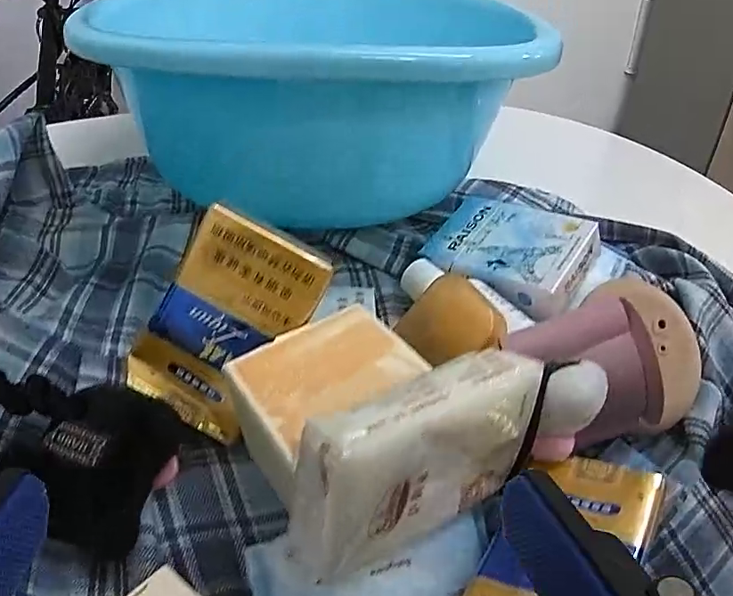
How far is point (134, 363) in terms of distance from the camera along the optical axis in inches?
8.47

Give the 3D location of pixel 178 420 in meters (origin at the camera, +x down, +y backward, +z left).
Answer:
(0.048, -0.200, 0.072)

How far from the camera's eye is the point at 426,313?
228 mm

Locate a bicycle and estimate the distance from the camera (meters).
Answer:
[46, 7], 0.744 meters

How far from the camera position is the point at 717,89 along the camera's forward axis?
140.3 cm

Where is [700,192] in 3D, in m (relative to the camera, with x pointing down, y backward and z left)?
(-0.115, -0.515, -0.373)

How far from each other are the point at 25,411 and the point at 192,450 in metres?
0.073

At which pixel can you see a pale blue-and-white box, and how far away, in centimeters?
(527,248), 26.8 centimeters

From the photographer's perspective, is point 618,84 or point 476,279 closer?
point 476,279

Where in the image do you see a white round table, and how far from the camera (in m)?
(634, 176), 0.505 m

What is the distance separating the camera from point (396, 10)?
379mm

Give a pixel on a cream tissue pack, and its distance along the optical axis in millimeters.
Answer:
[411, 470], 134 millimeters

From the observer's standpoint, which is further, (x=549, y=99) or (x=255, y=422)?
(x=549, y=99)

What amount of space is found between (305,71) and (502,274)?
0.136 m

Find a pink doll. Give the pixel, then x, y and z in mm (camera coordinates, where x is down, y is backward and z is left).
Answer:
(625, 363), at (25, -202, -105)

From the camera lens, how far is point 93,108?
1.317m

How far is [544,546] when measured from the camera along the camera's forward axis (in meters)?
0.093

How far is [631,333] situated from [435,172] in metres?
0.121

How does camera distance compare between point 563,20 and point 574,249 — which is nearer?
point 574,249

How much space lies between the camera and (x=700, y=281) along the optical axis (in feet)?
0.960

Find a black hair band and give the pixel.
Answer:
(64, 435)

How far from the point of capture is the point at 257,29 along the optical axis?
1.183 feet

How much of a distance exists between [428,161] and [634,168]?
381 mm
